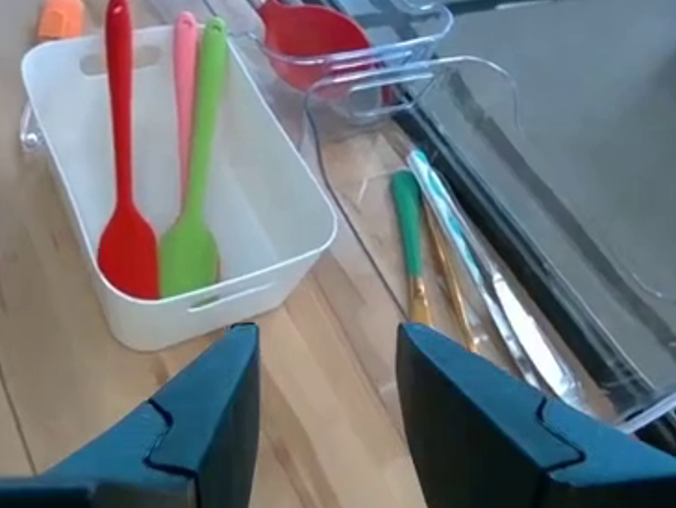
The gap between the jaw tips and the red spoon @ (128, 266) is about 10.9 in.
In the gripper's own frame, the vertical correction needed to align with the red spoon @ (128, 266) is 3.2 in down.
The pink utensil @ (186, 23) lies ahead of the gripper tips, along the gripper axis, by 13.5 in.
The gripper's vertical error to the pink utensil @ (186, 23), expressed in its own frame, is 2.2 in up.
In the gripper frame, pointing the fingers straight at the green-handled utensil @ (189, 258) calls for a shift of 2.8 in to the left and 3.2 in down.
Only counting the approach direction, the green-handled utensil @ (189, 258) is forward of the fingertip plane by 10.0 in.
